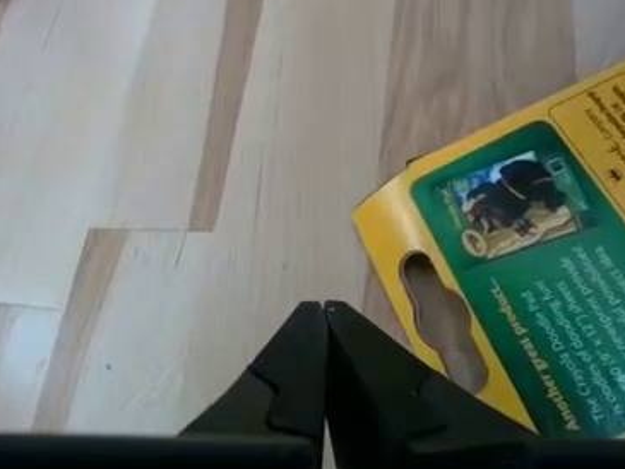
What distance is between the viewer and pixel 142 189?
0.165 m

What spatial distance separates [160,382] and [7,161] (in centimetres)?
10.5

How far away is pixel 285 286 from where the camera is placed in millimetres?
140

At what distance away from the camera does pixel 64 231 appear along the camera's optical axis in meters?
0.168

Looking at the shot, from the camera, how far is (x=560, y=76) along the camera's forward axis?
13.9 centimetres

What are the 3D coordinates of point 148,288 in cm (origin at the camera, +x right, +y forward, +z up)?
(-4.6, 15.1, -1.5)

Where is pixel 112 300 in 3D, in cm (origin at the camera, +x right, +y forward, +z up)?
(-5.7, 15.3, -1.9)

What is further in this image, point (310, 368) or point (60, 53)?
point (60, 53)

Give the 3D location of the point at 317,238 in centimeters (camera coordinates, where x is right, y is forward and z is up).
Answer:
(0.1, 14.2, -0.1)

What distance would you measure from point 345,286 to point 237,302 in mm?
28

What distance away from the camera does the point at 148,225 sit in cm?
16.0

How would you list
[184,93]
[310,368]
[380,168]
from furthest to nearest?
[184,93] → [380,168] → [310,368]

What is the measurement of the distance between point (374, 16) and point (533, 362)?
0.106m

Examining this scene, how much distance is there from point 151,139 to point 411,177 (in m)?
0.086

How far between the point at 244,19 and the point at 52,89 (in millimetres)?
77

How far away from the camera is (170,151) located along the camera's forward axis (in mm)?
167

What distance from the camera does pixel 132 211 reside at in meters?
0.163

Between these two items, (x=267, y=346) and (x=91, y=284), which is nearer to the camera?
(x=267, y=346)

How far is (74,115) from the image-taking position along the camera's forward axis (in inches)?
7.34

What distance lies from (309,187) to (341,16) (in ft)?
0.187

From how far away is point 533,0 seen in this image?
0.490ft

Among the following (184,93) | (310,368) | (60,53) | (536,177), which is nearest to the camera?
(310,368)

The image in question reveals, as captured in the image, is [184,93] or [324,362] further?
[184,93]
